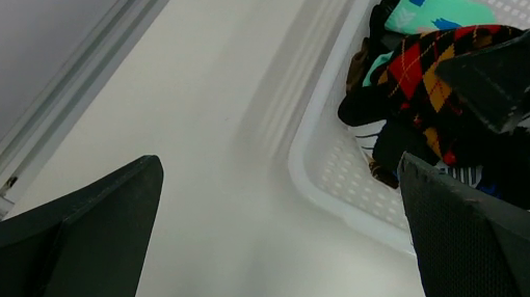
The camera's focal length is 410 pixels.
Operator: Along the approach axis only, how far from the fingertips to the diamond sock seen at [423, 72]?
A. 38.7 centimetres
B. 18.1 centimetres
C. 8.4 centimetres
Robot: B. 18.1 centimetres
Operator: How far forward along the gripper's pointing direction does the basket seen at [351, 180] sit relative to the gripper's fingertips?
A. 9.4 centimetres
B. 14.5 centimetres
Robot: B. 14.5 centimetres
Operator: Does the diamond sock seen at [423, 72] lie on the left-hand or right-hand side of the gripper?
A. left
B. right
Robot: B. right
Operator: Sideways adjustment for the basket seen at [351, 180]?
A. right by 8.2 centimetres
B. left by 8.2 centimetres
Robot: A. right by 8.2 centimetres
